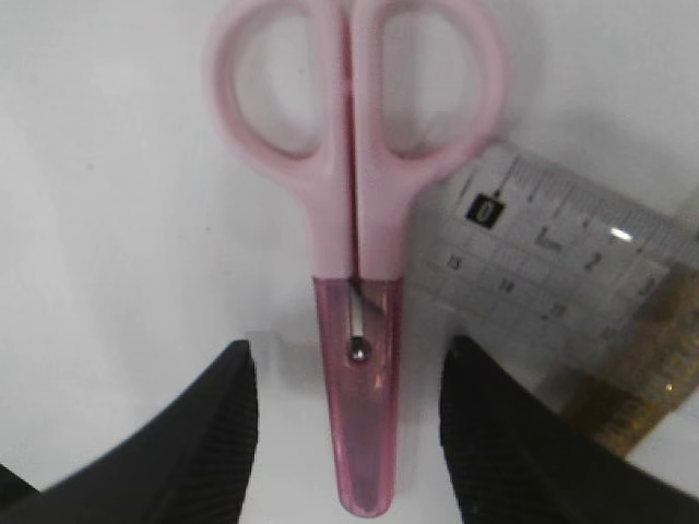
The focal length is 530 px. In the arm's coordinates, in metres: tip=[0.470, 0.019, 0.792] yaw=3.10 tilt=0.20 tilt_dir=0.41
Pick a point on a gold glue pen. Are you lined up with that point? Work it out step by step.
Gold glue pen: at (639, 396)
Going straight down, the gripper lands at: (346, 353)
Offset right in the picture ~ 0.059 m
Offset up in the picture ~ 0.004 m
Picture right, in the arm's axes = (cos(yaw), sin(yaw)) = (cos(3.10), sin(3.10)) = (-0.999, 0.042)
Picture up, in the arm's axes = (-sin(yaw), cos(yaw)) = (-0.042, -0.999)
Move = offset right * picture right + offset up * picture up = 0.059 * (-0.999, 0.042) + 0.004 * (-0.042, -0.999) = (-0.059, -0.002) m
New position = tip + move = (0.470, 0.019) + (-0.059, -0.002) = (0.411, 0.017) m
Length of the move = sqrt((-0.059)**2 + (-0.002)**2) = 0.059 m
Lined up (within 0.02 m)? 0.059 >= 0.02, so no
